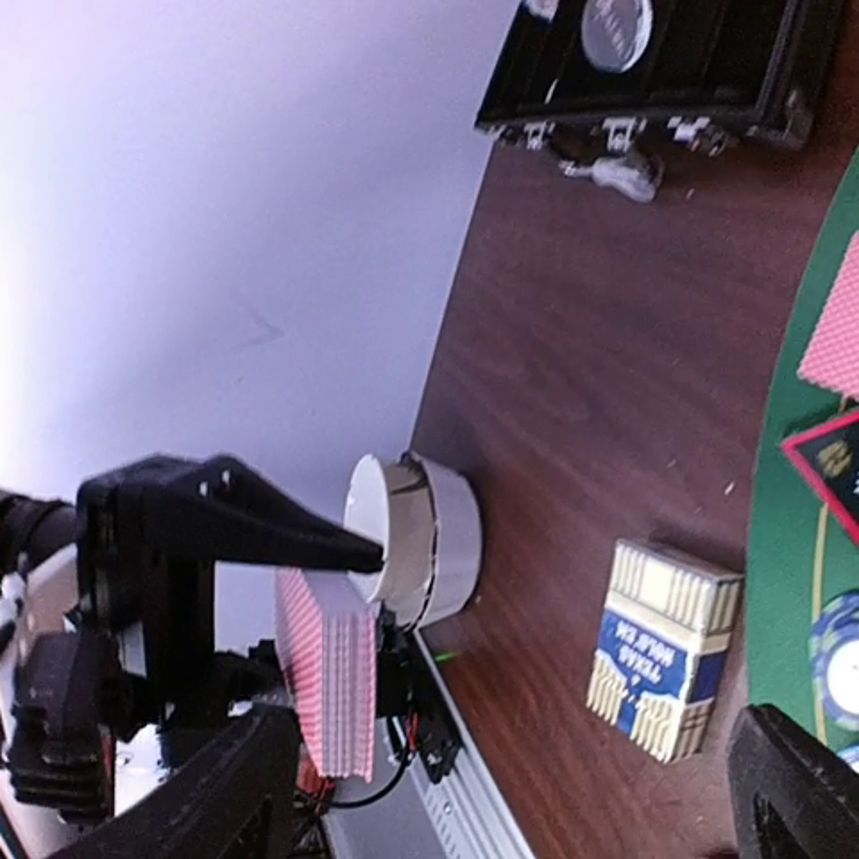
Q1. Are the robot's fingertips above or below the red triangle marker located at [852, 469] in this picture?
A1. In the picture, the robot's fingertips are below the red triangle marker located at [852, 469].

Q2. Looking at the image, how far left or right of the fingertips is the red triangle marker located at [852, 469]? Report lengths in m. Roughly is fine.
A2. Best guess: 0.12 m right.

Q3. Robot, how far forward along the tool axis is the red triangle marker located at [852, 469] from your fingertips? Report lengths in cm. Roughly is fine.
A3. About 11 cm along the axis.

